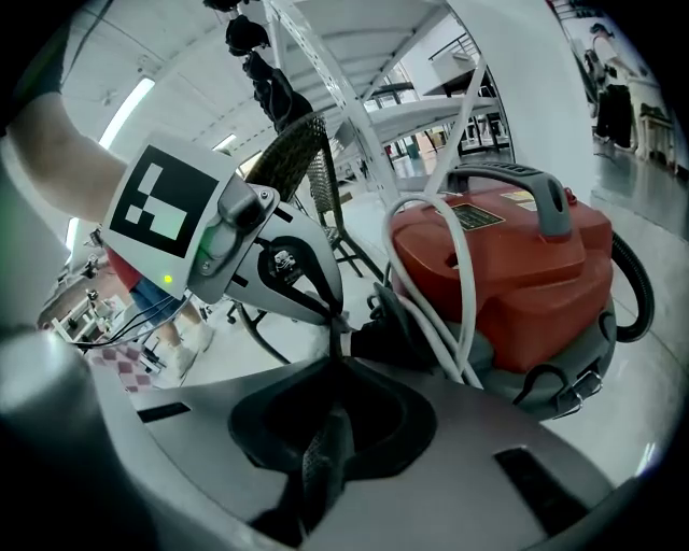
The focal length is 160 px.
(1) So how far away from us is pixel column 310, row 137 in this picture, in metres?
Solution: 0.250 metres.
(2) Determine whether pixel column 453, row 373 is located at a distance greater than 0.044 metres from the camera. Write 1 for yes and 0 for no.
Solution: 1
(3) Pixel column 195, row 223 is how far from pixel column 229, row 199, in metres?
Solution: 0.026 metres.
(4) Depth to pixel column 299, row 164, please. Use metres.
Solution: 0.252 metres.
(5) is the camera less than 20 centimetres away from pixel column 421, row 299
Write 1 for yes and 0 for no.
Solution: 1
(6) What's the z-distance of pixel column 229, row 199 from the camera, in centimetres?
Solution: 8.5 centimetres.
